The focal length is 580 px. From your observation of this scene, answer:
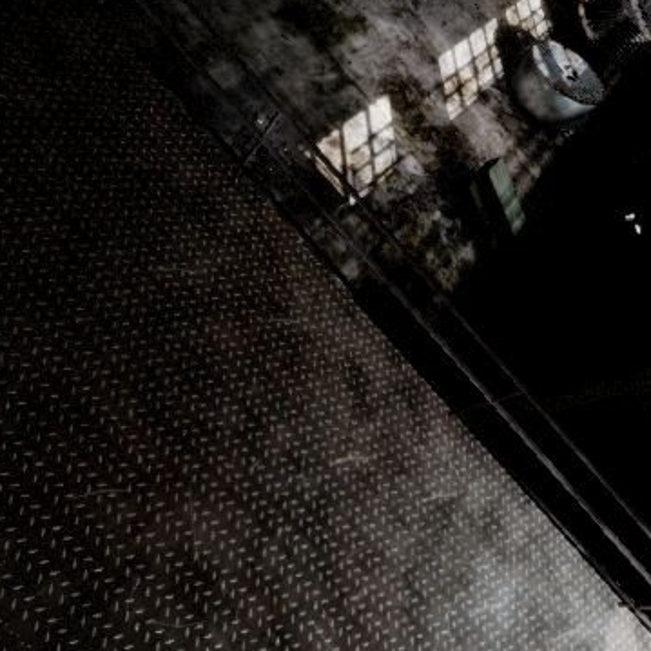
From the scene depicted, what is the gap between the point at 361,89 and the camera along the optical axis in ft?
36.3

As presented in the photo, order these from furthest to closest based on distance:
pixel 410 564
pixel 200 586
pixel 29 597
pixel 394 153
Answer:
pixel 394 153 > pixel 410 564 > pixel 200 586 > pixel 29 597

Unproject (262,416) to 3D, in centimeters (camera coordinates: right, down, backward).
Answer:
(-36, 50, -325)

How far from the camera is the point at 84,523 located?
8.63ft

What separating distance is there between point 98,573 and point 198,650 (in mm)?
580

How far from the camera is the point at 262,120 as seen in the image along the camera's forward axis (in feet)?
31.0

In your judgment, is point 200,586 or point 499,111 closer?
point 200,586

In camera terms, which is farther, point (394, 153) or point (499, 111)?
point (499, 111)

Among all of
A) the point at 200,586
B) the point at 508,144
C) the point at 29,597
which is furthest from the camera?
the point at 508,144

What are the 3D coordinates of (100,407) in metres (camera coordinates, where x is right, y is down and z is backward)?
(-1.09, 0.39, -2.83)

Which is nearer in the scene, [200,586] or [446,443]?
[200,586]

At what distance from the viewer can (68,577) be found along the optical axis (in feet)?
8.30

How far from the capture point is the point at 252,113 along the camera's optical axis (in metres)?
9.45

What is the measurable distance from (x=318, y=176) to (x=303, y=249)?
20.5 ft

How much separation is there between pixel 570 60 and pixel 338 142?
742 centimetres

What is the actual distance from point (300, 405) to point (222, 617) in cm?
115

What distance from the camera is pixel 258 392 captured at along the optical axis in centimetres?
328

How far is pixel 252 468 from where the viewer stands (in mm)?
3116

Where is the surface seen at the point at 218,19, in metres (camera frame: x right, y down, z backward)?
(-1.84, -5.27, -9.78)

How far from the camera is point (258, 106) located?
9566mm

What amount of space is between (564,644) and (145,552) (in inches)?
109

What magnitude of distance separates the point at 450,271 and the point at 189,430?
830 cm

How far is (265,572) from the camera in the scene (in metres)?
2.97
